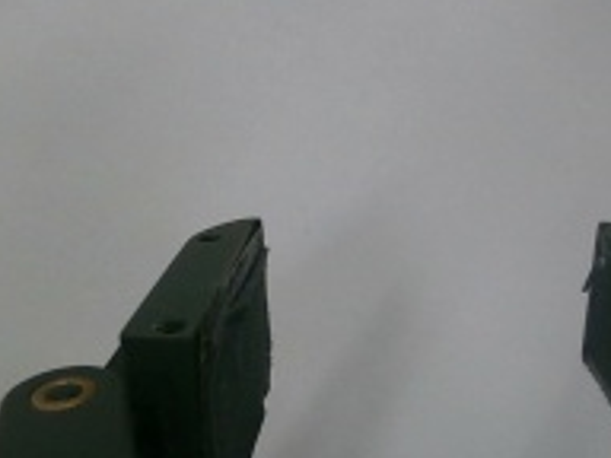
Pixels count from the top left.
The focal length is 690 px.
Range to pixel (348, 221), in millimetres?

176 mm

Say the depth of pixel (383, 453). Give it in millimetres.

154 mm

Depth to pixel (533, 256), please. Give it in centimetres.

17.5 cm

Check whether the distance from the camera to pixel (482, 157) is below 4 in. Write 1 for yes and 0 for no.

0

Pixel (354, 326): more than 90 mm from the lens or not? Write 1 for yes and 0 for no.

1

